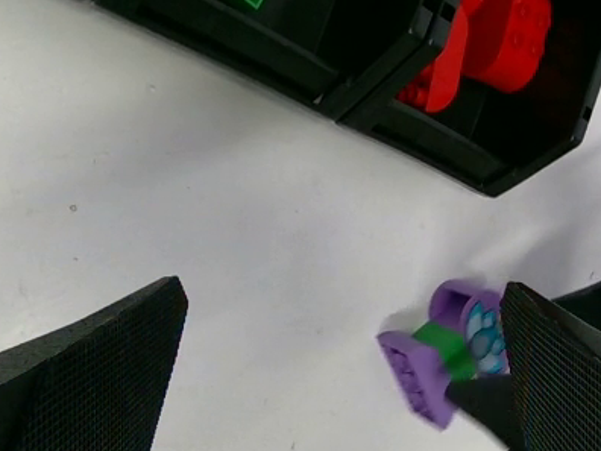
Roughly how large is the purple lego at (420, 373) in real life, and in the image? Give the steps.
Real span ≈ 6.4 cm
Edge pixels: (400, 331), (447, 426)
Apparent span = sqrt((447 - 400)^2 + (426 - 331)^2) = 106 px
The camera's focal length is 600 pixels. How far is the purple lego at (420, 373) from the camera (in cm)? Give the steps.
Distance = focal length * real span / apparent span = 600 * 6.4 / 106 = 36.2 cm
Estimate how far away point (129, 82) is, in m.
0.267
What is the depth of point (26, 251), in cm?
25.2
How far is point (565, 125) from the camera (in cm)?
32.6
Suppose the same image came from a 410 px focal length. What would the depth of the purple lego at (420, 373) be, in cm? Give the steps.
Distance = focal length * real span / apparent span = 410 * 6.4 / 106 = 24.8 cm
